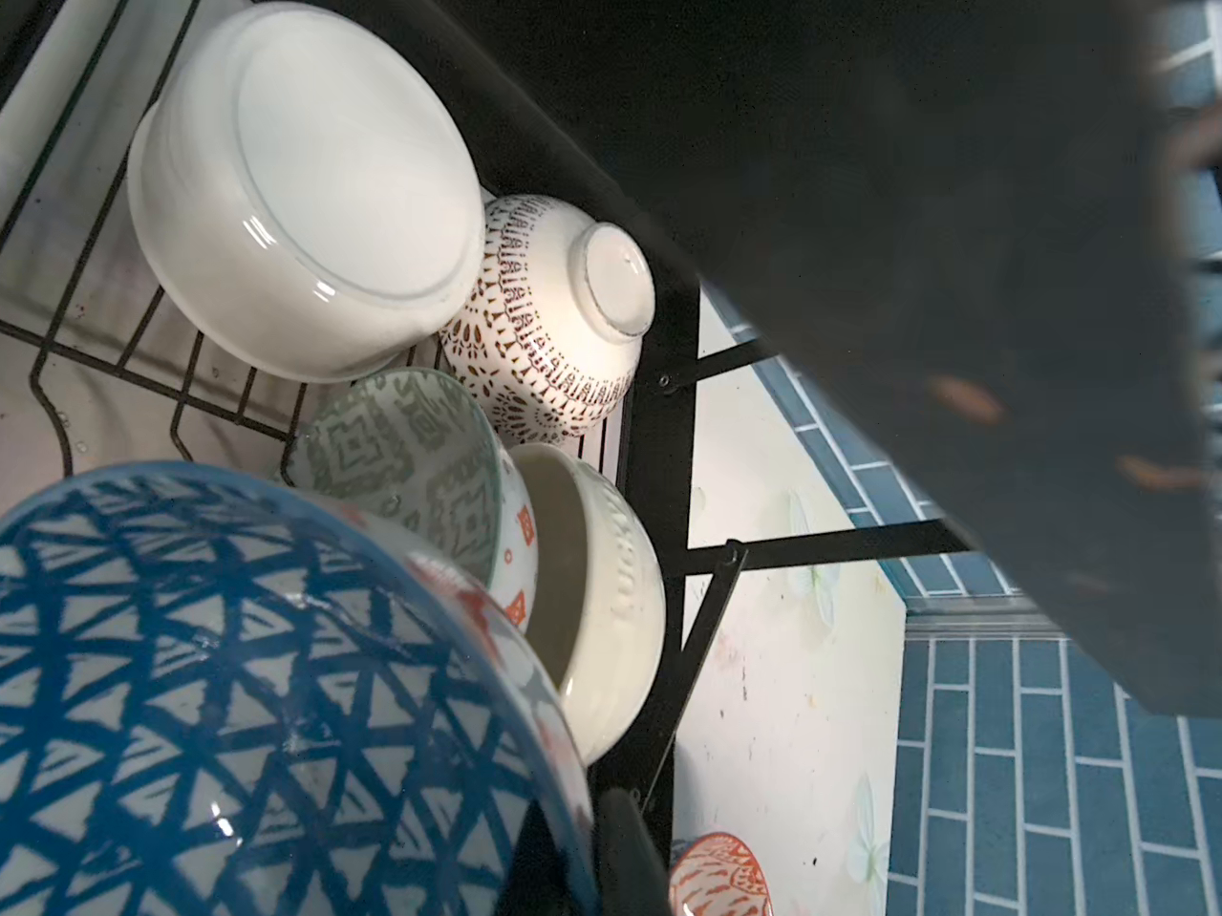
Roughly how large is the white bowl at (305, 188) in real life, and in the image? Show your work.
Actual span ≈ 10.7 cm
Edge pixels: (188, 315), (424, 80)
Span in the image = √((424 - 188)² + (315 - 80)²) = 333 px
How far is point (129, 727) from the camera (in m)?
0.12
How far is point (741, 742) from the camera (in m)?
0.45
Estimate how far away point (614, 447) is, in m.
0.35
